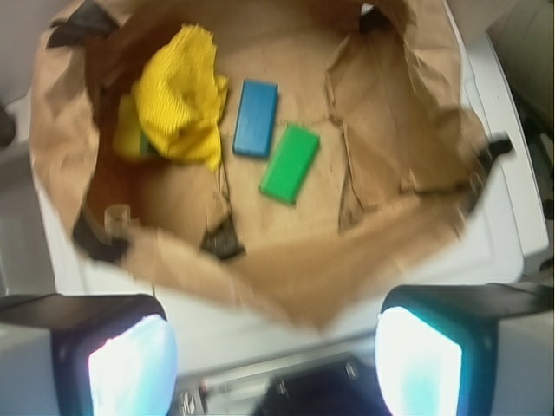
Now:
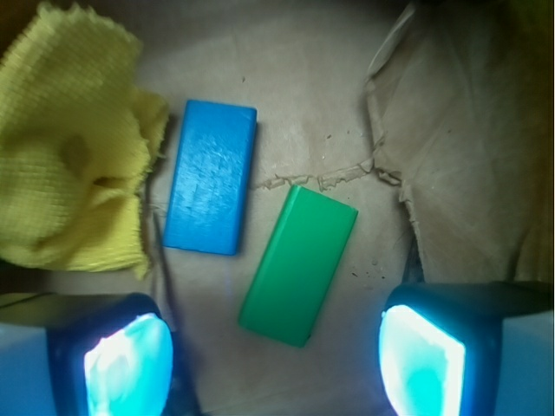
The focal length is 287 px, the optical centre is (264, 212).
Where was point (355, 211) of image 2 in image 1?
[319, 136]
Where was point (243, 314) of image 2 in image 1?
[263, 182]
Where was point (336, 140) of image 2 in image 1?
[312, 103]
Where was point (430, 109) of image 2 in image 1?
[360, 88]
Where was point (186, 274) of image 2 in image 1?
[233, 168]
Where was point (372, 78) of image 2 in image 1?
[328, 71]
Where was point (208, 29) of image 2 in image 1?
[248, 44]
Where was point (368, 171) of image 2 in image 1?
[327, 118]
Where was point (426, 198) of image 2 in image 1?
[357, 133]
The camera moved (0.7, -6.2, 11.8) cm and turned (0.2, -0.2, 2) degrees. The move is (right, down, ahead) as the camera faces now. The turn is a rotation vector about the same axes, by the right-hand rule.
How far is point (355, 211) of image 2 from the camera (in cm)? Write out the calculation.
Same point in image 1: (319, 136)
Lens distortion: small
With the camera's turn undone = (319, 136) rotated by (-0.2, 0.2, -2) degrees = (317, 135)
Shift in y = 135 - 211 = -76 px
Pixels from centre = 135 - 212 = -77 px
Depth = (focal length * move down - pixels from centre * move ahead) / shift = (287 * (-6.2) - (-77) * 11.8) / (-76) = (-1779.4 - (-908.6)) / (-76) = -870.8 / (-76) = 11.5 cm
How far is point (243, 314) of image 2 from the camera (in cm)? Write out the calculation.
Same point in image 1: (263, 182)
Lens distortion: small
With the camera's turn undone = (263, 182) rotated by (-0.2, 0.2, -2) degrees = (263, 183)
Shift in y = 183 - 314 = -131 px
Pixels from centre = 183 - 212 = -29 px
Depth = (focal length * move down - pixels from centre * move ahead) / shift = (287 * (-6.2) - (-29) * 11.8) / (-131) = (-1779.4 - (-342.2)) / (-131) = -1437.2 / (-131) = 11.0 cm
